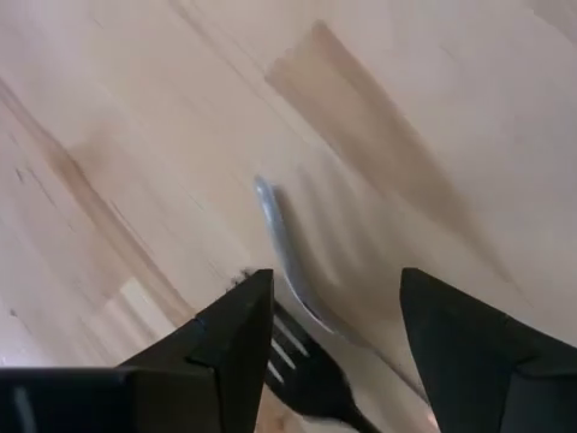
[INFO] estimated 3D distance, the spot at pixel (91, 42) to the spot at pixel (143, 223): 85 mm
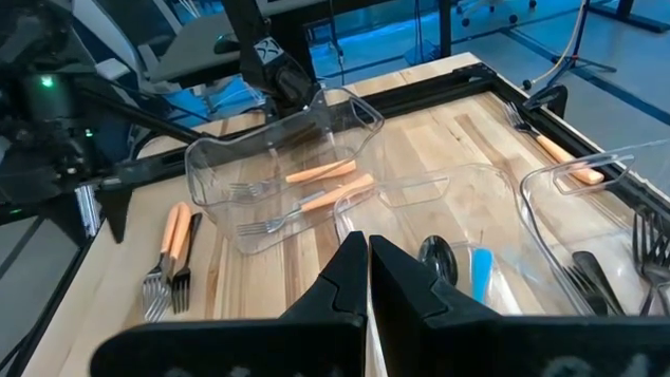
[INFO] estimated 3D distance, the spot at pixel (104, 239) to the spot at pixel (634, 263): 710 mm
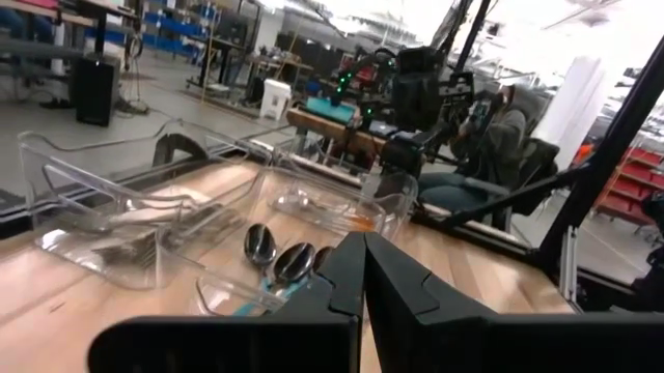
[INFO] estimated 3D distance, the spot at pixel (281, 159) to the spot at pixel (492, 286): 523 mm
